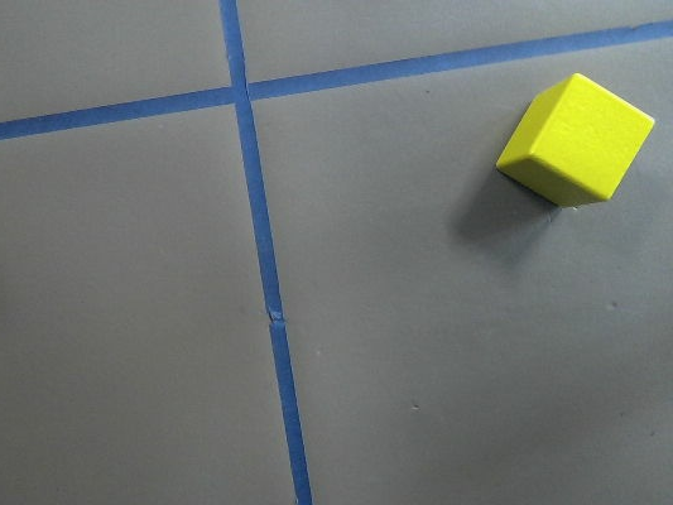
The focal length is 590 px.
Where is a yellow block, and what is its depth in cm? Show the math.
Location: (576, 142)
Edges: (526, 114), (625, 172)
Span in pixels = √((625 - 526)² + (172 - 114)²) = 115 px
Physical span ≈ 6.3 cm
Depth = focal length × physical span / span in pixels = 590 × 6.3 / 115 = 32.3 cm
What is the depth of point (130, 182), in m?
0.349
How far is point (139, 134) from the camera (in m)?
0.346
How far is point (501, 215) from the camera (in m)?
0.354
